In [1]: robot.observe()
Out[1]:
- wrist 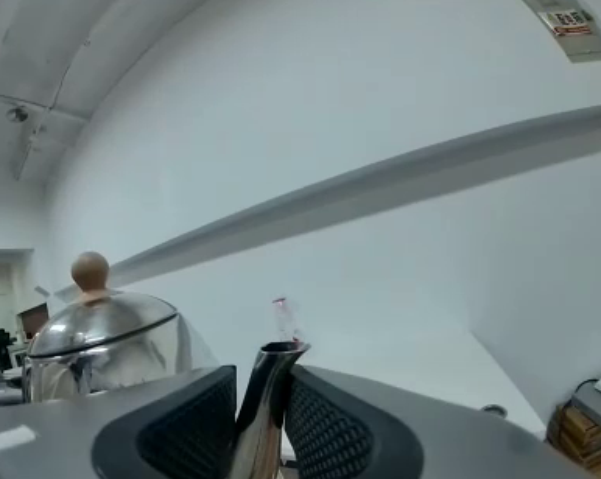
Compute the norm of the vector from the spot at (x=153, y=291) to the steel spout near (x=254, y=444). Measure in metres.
The direct distance between the spot at (x=153, y=291) and the steel spout near (x=254, y=444) works out to 1.690 m.
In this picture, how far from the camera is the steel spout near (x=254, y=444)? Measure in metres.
The steel spout near (x=254, y=444) sits 0.086 m from the camera.
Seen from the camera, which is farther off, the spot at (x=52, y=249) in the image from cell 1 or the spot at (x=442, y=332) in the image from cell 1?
Out of the spot at (x=52, y=249) in the image from cell 1 and the spot at (x=442, y=332) in the image from cell 1, the one further from the camera is the spot at (x=52, y=249) in the image from cell 1.
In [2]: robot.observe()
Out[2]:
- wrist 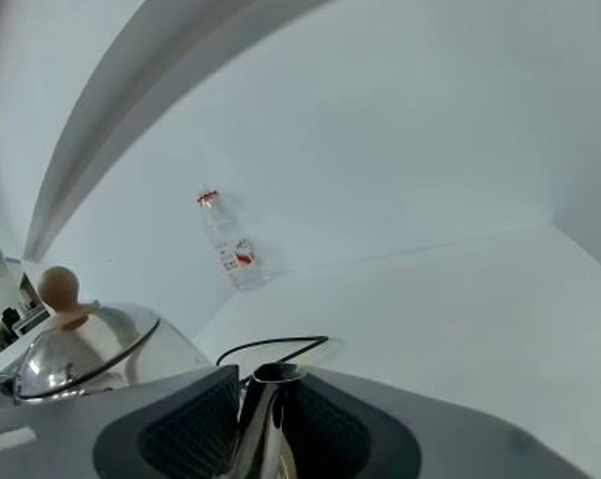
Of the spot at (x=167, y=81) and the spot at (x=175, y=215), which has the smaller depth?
Of the spot at (x=175, y=215) and the spot at (x=167, y=81), the one nearer the lens is the spot at (x=167, y=81).
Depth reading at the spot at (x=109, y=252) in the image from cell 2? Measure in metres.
The scene depth at the spot at (x=109, y=252) in the image from cell 2 is 0.943 m.
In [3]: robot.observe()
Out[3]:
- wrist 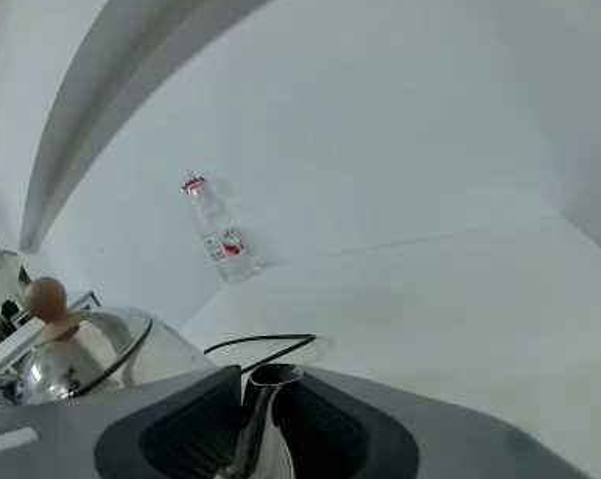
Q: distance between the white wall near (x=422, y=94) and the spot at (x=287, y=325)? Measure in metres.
Straight-line distance, the white wall near (x=422, y=94) to the spot at (x=287, y=325): 0.486 m.
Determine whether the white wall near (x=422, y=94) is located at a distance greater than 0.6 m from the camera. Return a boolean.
false
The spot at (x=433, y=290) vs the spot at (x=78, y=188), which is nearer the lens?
Comparing the spot at (x=433, y=290) and the spot at (x=78, y=188), the smaller distance from the camera belongs to the spot at (x=433, y=290).
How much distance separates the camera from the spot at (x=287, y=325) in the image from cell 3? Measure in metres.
The spot at (x=287, y=325) in the image from cell 3 is at a depth of 0.403 m.
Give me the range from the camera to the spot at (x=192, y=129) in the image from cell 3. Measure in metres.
By my estimate, the spot at (x=192, y=129) in the image from cell 3 is 0.538 m from the camera.
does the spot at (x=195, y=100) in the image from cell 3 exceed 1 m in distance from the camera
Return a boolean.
false
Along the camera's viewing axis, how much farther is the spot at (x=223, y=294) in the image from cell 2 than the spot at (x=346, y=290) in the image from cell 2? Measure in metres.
The camera's distance to the spot at (x=223, y=294) in the image from cell 2 is greater than its distance to the spot at (x=346, y=290) in the image from cell 2 by 0.290 m.
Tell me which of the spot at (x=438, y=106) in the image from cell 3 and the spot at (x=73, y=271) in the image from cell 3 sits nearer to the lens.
The spot at (x=438, y=106) in the image from cell 3 and the spot at (x=73, y=271) in the image from cell 3 differ in depth, and the closer of them is the spot at (x=438, y=106) in the image from cell 3.
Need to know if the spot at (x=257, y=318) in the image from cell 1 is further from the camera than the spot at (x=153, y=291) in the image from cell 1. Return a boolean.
false
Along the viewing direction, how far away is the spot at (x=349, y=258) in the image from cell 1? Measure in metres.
Measured from the camera, the spot at (x=349, y=258) in the image from cell 1 is 0.998 m away.
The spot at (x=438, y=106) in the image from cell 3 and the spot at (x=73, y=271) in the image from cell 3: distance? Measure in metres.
Straight-line distance, the spot at (x=438, y=106) in the image from cell 3 to the spot at (x=73, y=271) in the image from cell 3: 2.204 m.
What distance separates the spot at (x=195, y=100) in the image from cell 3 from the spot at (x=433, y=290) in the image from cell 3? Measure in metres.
The actual distance between the spot at (x=195, y=100) in the image from cell 3 and the spot at (x=433, y=290) in the image from cell 3 is close to 0.649 m.
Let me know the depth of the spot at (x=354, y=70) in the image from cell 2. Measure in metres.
The camera sees the spot at (x=354, y=70) in the image from cell 2 at a depth of 0.402 m.
